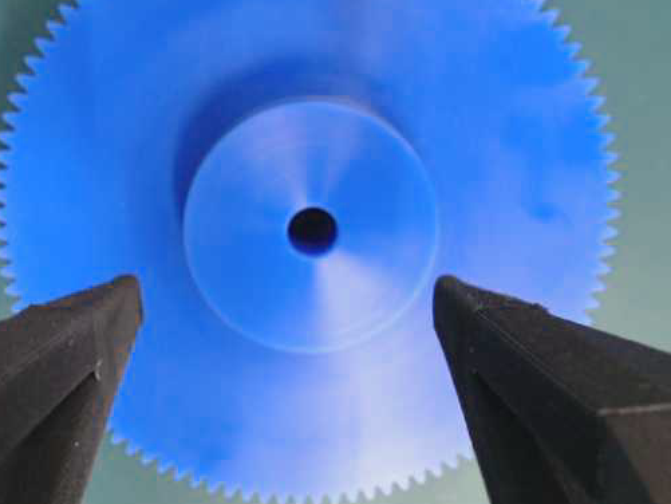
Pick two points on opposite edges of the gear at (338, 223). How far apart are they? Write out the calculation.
Actual size ≈ 14.9 cm
Opposite edges: (4, 223), (607, 223)
Apparent size = 607 − 4 = 603 px
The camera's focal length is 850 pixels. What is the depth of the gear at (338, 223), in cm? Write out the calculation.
Distance from the camera = focal length × actual size / apparent size = 850 × 14.9 / 603 = 21.0 cm
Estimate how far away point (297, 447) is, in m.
0.224
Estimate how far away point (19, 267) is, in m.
0.209
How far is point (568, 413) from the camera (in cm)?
9.9
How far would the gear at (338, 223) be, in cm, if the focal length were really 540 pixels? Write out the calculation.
Distance from the camera = focal length × actual size / apparent size = 540 × 14.9 / 603 = 13.3 cm
